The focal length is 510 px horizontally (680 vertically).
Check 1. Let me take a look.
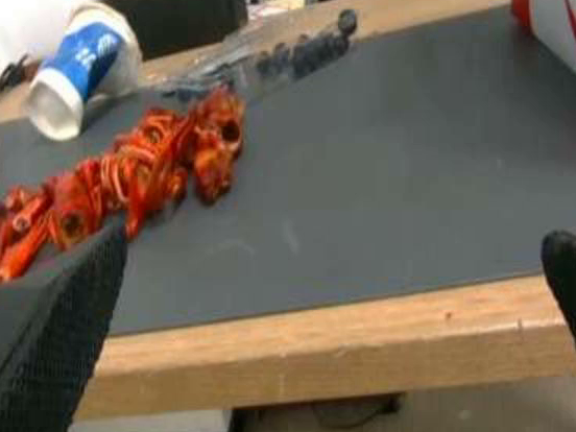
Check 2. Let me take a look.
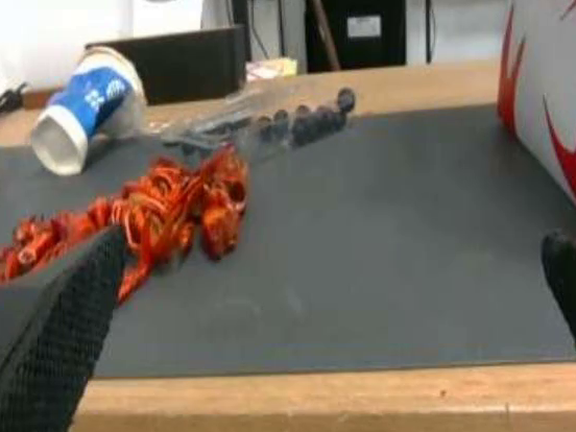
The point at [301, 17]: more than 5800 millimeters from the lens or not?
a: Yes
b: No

b

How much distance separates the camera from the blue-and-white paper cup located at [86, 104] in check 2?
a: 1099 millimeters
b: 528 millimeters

b

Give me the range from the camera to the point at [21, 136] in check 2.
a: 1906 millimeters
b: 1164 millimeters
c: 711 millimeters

c

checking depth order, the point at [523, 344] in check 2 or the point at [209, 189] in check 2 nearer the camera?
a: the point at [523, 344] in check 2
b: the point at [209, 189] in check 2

a

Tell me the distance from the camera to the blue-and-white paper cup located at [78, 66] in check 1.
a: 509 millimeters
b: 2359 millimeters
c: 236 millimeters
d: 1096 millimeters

a

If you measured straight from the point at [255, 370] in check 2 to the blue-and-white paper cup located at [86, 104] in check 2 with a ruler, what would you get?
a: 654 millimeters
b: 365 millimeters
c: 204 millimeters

b

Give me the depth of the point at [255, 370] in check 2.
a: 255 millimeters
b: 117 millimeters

a

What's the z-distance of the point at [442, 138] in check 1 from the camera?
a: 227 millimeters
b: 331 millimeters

b

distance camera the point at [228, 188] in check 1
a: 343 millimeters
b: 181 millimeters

a

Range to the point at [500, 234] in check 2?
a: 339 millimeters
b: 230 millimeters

a

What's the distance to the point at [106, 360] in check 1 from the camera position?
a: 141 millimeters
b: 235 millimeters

b

